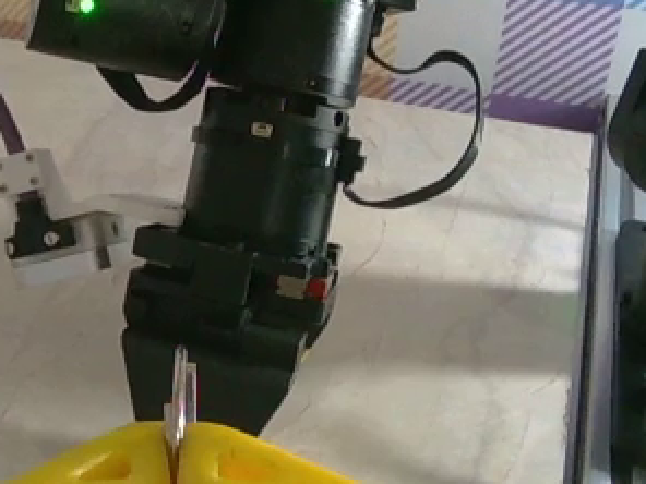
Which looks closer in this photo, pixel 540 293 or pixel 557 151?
pixel 540 293

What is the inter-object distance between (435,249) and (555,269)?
0.068 metres

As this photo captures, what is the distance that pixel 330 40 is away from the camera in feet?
0.926

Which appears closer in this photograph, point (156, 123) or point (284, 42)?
point (284, 42)

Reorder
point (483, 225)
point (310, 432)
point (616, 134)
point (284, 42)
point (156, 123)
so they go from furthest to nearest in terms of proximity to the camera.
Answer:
point (156, 123)
point (483, 225)
point (616, 134)
point (310, 432)
point (284, 42)

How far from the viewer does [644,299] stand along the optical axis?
0.466 meters

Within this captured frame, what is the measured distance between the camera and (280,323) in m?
0.300

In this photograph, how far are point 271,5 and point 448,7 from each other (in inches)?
19.80

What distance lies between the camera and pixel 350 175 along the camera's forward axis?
0.321m

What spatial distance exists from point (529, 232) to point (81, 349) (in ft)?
0.948

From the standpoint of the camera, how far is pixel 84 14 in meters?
0.264

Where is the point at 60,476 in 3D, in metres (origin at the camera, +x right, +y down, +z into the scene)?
(-0.024, 0.022, 0.078)

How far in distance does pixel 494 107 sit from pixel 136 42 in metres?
0.556

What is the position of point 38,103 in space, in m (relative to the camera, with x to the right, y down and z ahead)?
(-0.234, -0.113, 0.677)

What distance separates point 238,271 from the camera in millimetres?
285

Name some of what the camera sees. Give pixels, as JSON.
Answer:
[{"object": "keyring", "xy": [180, 393]}]

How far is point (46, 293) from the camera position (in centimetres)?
47.3

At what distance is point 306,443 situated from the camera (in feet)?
1.319
